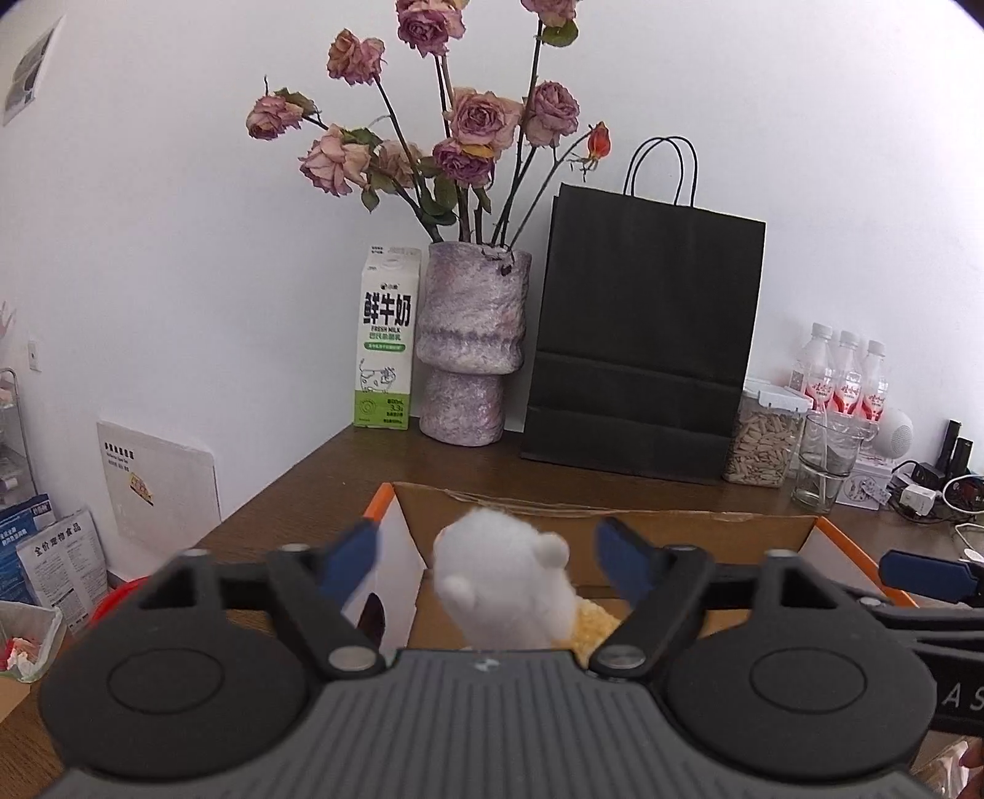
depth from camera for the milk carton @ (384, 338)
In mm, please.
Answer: Roughly 560 millimeters
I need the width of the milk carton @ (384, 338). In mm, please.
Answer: Roughly 72 millimeters
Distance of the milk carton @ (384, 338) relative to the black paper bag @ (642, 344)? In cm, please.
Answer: Roughly 31.2 centimeters
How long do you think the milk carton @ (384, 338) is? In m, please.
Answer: Roughly 0.235 meters
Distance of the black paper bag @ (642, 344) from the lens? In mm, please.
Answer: Roughly 504 millimeters
